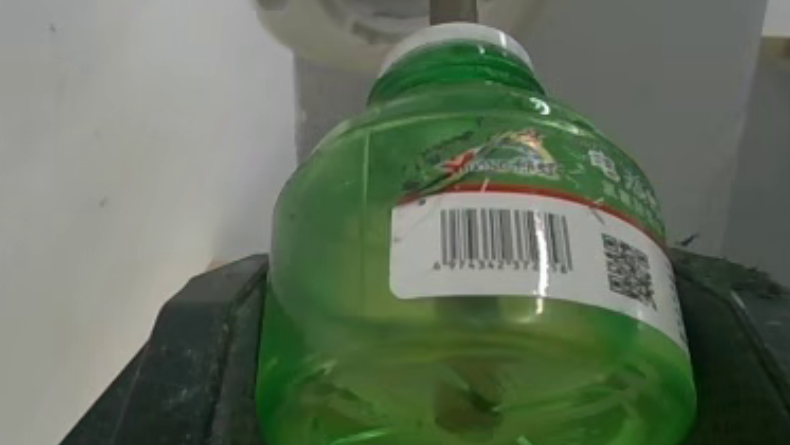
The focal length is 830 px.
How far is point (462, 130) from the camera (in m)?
0.079
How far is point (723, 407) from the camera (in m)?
0.072
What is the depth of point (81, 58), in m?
0.352
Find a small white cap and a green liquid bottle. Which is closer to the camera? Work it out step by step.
Small white cap: pixel (437, 34), depth ≈ 10.7 cm
Green liquid bottle: pixel (473, 342), depth ≈ 6.6 cm
Comparison: 6.6 < 10.7
Answer: green liquid bottle
